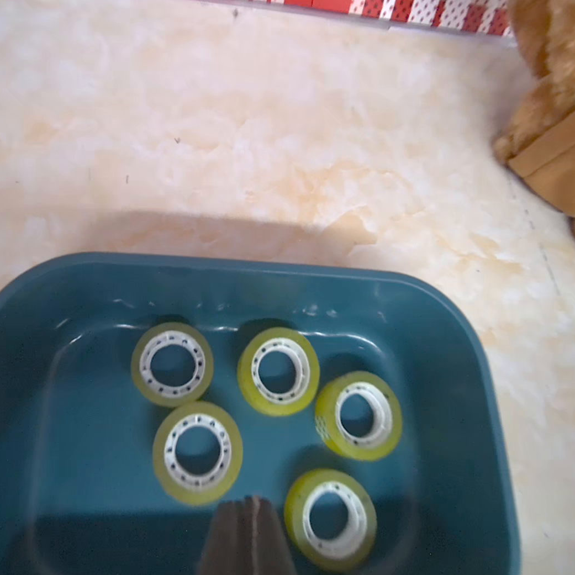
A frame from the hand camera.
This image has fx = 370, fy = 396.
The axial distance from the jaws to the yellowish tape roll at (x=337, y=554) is 5.9cm.
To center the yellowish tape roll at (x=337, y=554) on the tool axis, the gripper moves 5.1cm right and 10.9cm down.
